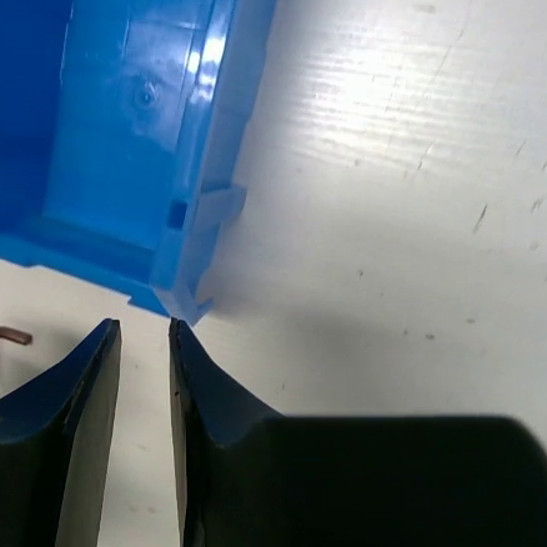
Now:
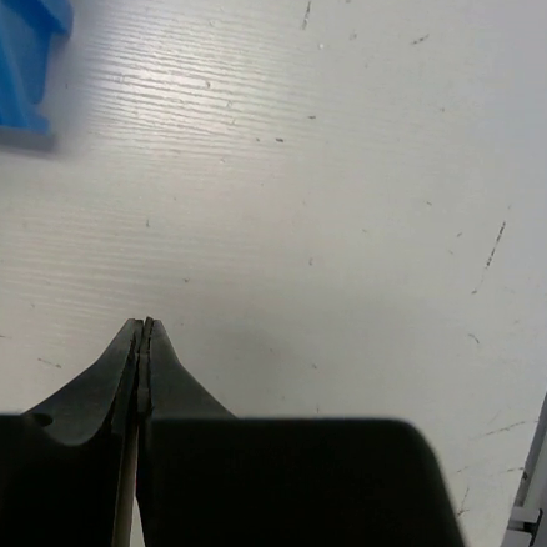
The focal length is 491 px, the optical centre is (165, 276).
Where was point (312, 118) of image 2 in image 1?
[470, 321]
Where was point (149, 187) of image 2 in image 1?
[288, 356]
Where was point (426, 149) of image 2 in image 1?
out of view
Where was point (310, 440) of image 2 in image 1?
on the gripper
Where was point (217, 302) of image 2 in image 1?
hidden
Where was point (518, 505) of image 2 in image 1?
out of view
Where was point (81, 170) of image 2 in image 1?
[228, 329]
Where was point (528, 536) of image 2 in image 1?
out of view
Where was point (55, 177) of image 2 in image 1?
[204, 331]
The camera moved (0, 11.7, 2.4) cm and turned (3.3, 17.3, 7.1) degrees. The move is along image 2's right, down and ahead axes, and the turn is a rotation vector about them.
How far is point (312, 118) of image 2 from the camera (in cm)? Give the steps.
In image 1: (470, 321)
Lens distortion: small
Without the rotation = (470, 321) rotated by (-3.3, -17.3, -7.1) degrees = (298, 317)
Parallax in y = 317 - 118 = 199 px
Pixels from centre = 317 - 276 = 41 px
Depth = (focal length * move down - pixels from centre * move ahead) / parallax = (491 * 11.7 - 41 * 2.4) / 199 = (5744.7 - 98.4) / 199 = 5646.3 / 199 = 28.4 cm
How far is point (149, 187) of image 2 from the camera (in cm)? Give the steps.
In image 1: (288, 356)
Lens distortion: small
Without the rotation = (288, 356) rotated by (-3.3, -17.3, -7.1) degrees = (148, 376)
Parallax in y = 376 - 187 = 189 px
Pixels from centre = 376 - 276 = 100 px
Depth = (focal length * move down - pixels from centre * move ahead) / parallax = (491 * 11.7 - 100 * 2.4) / 189 = (5744.7 - 240) / 189 = 5504.7 / 189 = 29.1 cm
